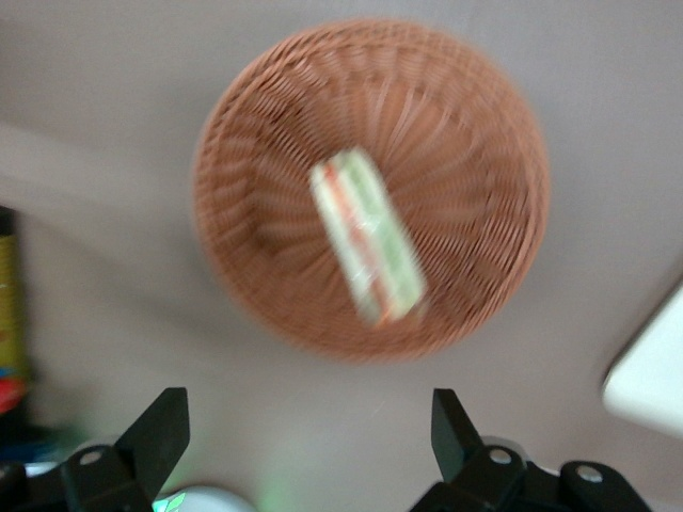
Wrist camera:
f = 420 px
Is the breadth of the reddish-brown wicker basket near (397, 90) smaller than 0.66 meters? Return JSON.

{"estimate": true}

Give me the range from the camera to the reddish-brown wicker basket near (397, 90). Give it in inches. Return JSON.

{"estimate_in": 13.3}

